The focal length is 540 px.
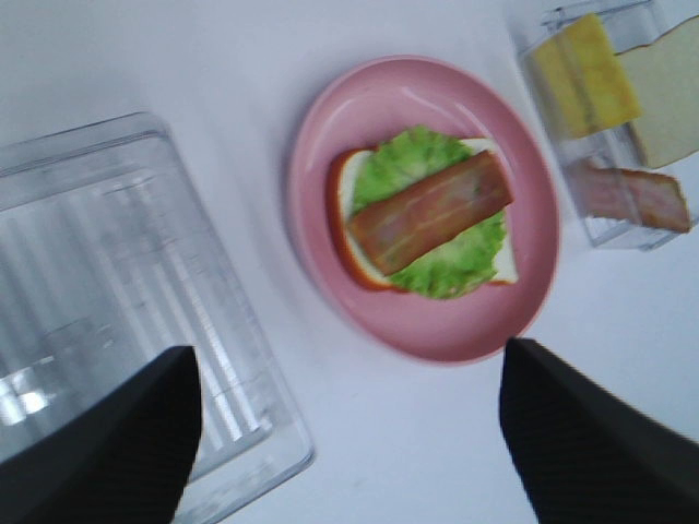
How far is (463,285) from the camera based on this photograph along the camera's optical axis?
358 millimetres

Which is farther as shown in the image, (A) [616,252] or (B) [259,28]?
(A) [616,252]

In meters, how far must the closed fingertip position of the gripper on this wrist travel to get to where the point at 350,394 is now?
0.23

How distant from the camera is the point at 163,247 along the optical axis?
1.009 ft

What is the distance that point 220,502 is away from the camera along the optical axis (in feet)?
1.00

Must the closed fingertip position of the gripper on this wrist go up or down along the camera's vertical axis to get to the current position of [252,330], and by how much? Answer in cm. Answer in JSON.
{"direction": "down", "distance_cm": 2.4}

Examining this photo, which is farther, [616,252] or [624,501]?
[616,252]

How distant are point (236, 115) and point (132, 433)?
0.903 feet

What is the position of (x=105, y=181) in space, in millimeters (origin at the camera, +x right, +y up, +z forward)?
(-133, 31, 299)

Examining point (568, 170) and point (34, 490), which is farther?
point (568, 170)

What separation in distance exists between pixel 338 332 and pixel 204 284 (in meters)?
0.09

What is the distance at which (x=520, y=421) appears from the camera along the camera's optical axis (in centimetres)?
11.0

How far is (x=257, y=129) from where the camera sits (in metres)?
0.34

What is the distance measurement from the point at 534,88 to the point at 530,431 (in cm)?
40.2

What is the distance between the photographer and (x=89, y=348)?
28.6 centimetres

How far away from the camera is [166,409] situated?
0.10 meters

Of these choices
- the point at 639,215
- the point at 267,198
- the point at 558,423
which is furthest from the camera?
the point at 639,215

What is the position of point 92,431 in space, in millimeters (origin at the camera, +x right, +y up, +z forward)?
(-39, -29, 83)

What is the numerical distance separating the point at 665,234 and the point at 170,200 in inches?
13.82

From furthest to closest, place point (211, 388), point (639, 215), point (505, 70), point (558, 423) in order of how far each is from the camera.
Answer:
point (505, 70), point (639, 215), point (211, 388), point (558, 423)

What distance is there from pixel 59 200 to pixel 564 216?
37.0cm

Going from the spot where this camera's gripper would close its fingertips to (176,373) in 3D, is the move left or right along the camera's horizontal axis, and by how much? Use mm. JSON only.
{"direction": "left", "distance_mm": 33}

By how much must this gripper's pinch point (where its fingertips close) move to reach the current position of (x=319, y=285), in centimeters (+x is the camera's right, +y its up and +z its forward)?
(-1.7, 0.3, 20.0)

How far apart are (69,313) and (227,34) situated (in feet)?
0.62

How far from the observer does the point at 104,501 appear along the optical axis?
2.97 inches

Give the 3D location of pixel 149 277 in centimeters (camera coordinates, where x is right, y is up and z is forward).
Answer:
(-11.1, -2.2, 30.2)

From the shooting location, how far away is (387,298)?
1.182 feet
